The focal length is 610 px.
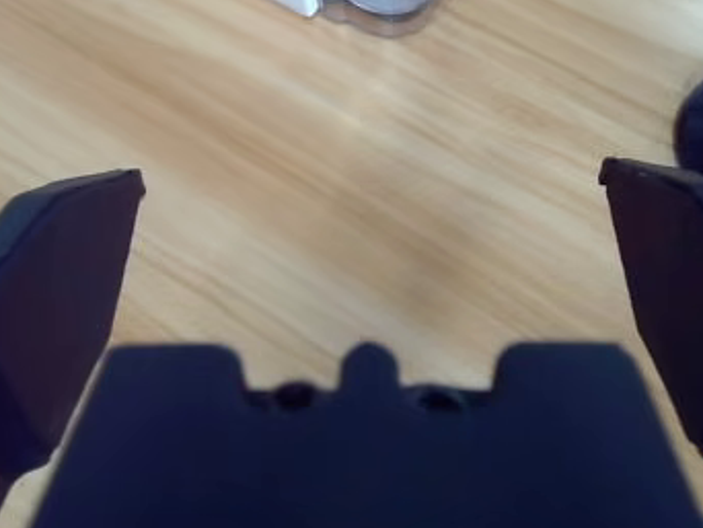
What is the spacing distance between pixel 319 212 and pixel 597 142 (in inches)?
6.70

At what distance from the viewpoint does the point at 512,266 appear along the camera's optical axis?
1.120 feet

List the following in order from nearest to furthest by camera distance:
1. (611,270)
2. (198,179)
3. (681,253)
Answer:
(681,253) → (611,270) → (198,179)

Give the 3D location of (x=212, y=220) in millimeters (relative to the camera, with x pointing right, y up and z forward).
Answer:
(-81, 25, 357)

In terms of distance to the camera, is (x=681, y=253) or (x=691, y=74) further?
(x=691, y=74)

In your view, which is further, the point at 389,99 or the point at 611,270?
the point at 389,99

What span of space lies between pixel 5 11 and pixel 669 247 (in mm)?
441

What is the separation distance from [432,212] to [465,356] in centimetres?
8.2

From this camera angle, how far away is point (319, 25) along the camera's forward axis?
38.0 centimetres

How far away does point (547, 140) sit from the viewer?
355 mm

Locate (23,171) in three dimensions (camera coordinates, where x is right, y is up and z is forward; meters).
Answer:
(-0.197, 0.056, 0.371)

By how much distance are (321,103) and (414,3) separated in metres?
0.082

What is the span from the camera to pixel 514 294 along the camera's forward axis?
0.338 m

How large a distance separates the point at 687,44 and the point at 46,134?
401 mm

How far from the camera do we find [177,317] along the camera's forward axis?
1.136ft

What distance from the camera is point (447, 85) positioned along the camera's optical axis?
1.202ft

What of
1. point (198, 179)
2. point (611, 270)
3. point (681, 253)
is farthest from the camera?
point (198, 179)

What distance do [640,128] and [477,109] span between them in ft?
0.319

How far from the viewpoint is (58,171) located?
37.0cm

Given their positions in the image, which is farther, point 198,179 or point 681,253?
point 198,179

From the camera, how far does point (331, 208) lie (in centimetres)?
35.4

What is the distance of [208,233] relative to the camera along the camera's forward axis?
0.356 meters

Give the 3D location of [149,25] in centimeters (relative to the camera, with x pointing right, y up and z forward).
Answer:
(-13.1, 15.4, 38.7)
